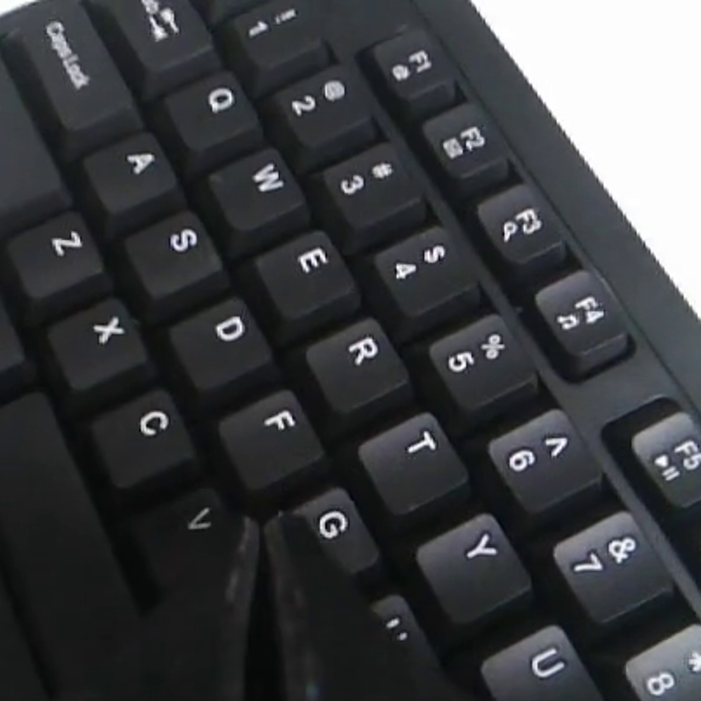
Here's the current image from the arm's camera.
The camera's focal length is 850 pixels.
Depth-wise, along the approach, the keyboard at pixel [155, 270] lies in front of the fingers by 0.049 meters.
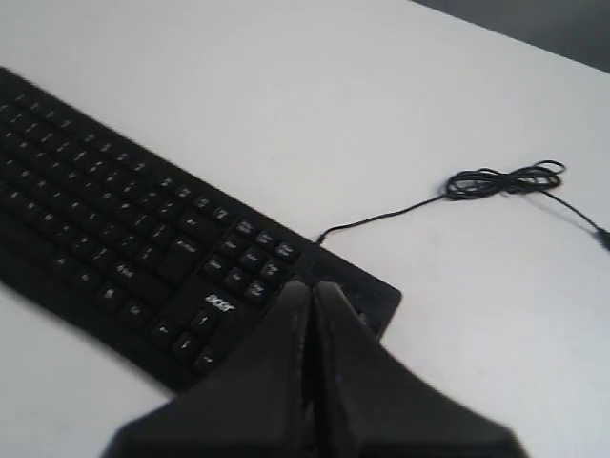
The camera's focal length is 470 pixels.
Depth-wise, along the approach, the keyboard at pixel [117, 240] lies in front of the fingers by 0.241 meters.
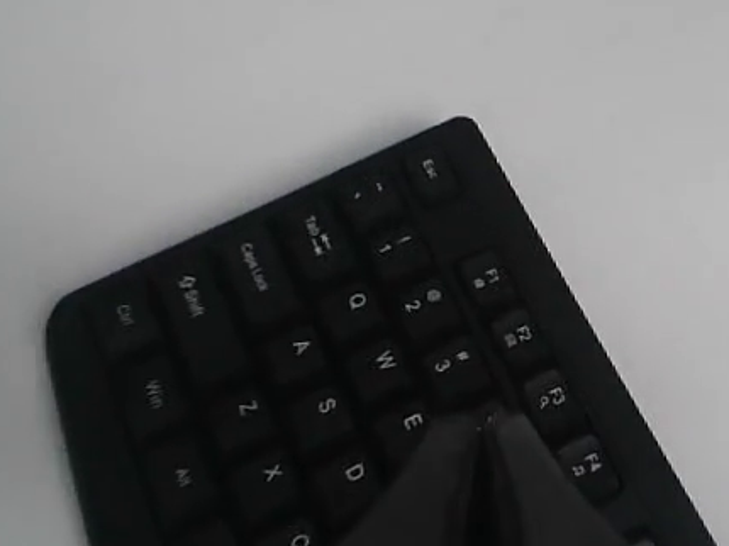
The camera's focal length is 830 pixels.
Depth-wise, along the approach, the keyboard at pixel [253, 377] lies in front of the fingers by 0.103 meters.
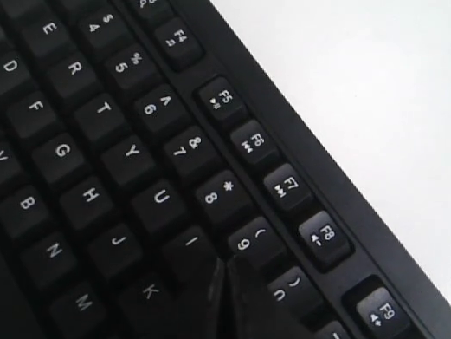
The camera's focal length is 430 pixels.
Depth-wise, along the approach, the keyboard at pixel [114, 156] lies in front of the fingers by 0.038 meters.
